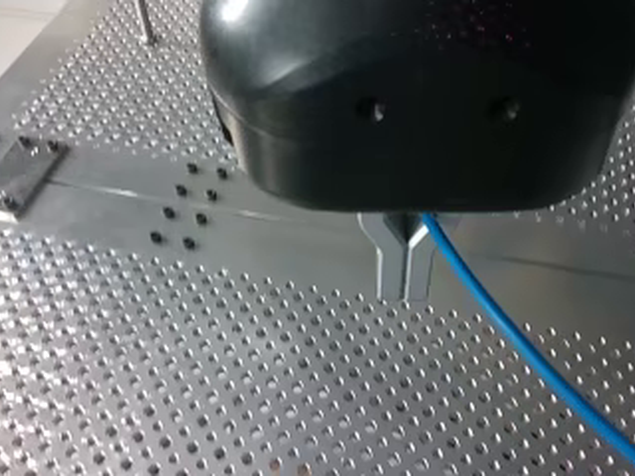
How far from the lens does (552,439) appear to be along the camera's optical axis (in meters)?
0.423

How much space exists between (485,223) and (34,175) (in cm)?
42.8

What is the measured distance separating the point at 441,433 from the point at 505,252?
0.599 feet

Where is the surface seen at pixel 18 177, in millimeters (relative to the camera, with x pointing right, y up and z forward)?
(-281, 57, 593)

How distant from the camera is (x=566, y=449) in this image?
0.419m

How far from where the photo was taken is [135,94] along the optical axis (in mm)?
678

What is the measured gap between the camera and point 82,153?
24.38 inches

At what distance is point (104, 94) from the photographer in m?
0.678

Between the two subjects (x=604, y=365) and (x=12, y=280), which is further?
(x=12, y=280)

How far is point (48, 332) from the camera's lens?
0.490 metres

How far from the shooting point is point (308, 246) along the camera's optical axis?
0.540 metres

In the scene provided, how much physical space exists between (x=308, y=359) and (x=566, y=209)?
11.44 inches

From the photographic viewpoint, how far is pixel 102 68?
707 mm

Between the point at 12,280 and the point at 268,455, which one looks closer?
the point at 268,455

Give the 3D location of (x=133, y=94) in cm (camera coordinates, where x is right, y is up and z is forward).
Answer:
(-19.8, 15.6, 67.8)

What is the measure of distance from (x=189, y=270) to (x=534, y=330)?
29.4cm

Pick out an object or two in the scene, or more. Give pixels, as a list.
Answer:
- cable (526,346)

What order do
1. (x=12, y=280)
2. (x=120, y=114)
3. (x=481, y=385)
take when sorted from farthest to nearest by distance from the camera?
(x=120, y=114) > (x=12, y=280) > (x=481, y=385)
